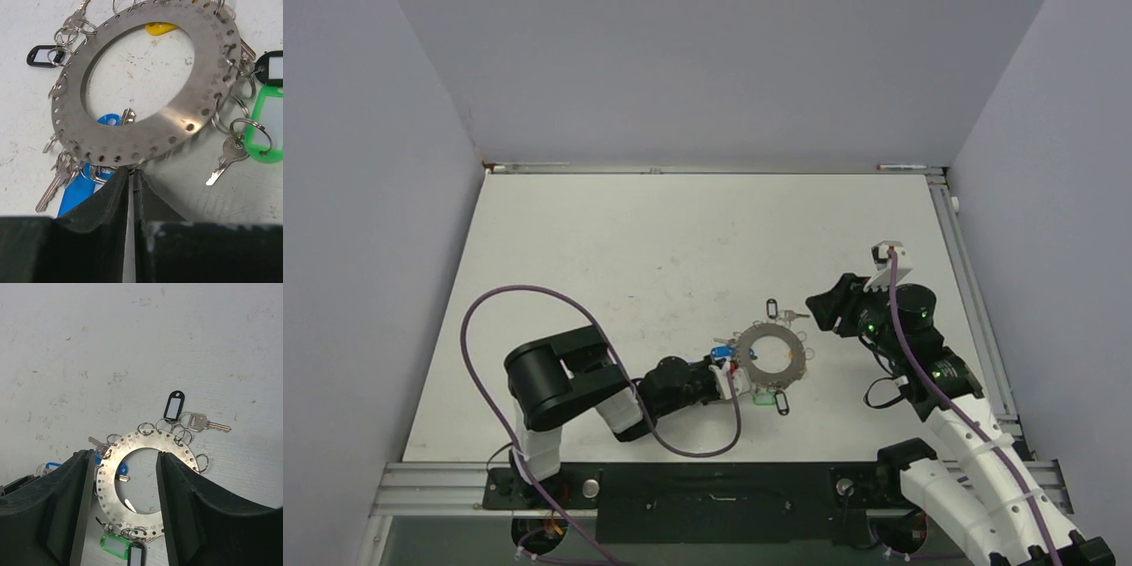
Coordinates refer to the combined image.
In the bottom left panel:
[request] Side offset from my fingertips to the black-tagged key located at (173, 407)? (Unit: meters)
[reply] right by 0.064
